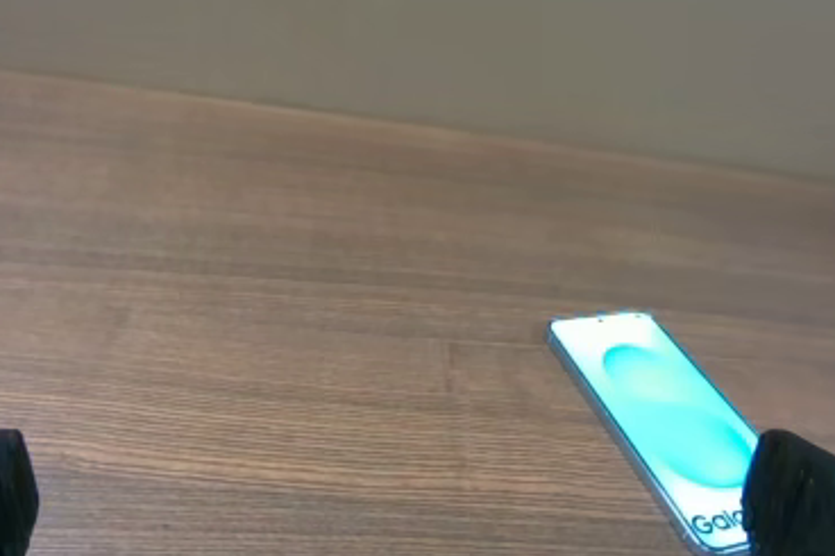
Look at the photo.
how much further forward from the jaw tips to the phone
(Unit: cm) 19.9
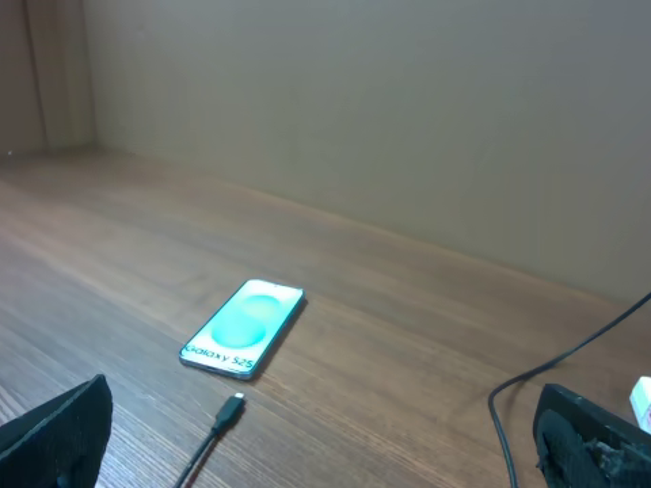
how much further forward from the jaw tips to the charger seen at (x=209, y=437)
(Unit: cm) 14.8
